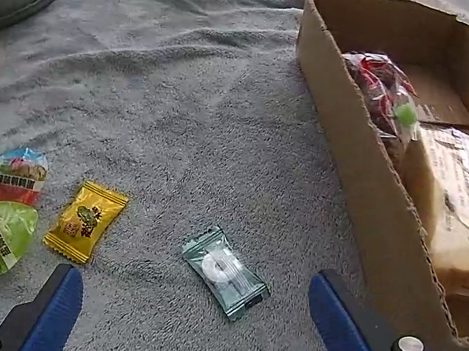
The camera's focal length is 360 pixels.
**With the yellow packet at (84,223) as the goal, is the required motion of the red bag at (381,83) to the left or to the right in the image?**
Left

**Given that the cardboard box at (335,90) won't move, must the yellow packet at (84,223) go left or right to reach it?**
Right

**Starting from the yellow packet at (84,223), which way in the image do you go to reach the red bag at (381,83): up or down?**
Up

